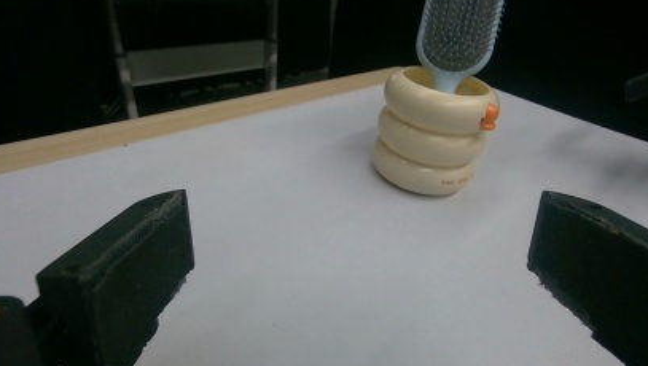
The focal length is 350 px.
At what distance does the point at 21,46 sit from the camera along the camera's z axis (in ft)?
3.40

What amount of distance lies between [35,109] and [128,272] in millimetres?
1439

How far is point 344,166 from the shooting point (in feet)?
1.19

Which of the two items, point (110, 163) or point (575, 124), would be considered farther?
point (575, 124)

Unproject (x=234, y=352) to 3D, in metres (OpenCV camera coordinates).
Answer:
(-0.049, 0.093, 0.190)

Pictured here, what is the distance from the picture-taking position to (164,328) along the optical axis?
0.643ft

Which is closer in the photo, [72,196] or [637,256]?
[637,256]

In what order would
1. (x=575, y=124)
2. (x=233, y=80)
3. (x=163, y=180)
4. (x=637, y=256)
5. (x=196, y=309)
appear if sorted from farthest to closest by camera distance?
(x=233, y=80) → (x=575, y=124) → (x=163, y=180) → (x=196, y=309) → (x=637, y=256)

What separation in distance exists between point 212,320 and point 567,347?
0.726 ft

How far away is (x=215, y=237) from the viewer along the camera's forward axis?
0.845 ft

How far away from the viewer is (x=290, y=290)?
22.7 centimetres

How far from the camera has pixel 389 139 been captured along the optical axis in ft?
1.05

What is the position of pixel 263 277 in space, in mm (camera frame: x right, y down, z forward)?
(-40, 63, 233)

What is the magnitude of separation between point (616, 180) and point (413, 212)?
0.29 metres

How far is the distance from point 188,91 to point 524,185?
2.15 meters

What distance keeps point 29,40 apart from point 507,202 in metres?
1.35

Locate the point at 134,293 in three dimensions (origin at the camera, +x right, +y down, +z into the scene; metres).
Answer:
(-0.035, 0.021, 0.065)

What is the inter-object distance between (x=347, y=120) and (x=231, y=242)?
257 millimetres

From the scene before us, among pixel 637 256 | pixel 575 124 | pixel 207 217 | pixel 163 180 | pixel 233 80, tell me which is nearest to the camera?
pixel 637 256

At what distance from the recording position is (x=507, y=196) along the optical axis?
0.35 meters

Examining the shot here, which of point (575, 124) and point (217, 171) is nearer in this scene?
point (217, 171)

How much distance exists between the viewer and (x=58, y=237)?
0.24m

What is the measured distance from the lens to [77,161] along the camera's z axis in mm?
317
